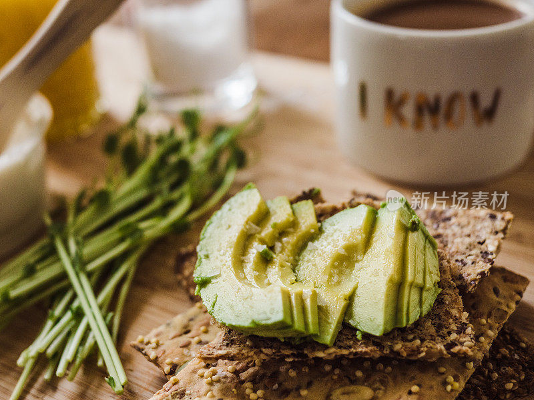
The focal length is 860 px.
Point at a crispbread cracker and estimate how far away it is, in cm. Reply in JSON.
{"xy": [441, 223], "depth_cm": 30.2}
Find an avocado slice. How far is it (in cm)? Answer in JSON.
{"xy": [231, 272], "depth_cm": 25.9}
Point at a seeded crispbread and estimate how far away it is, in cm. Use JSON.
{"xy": [371, 347], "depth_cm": 25.0}
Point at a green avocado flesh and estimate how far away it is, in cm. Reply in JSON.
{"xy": [314, 269], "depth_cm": 26.3}
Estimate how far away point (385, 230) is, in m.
0.262
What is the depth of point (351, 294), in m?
0.253
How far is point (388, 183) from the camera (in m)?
0.365
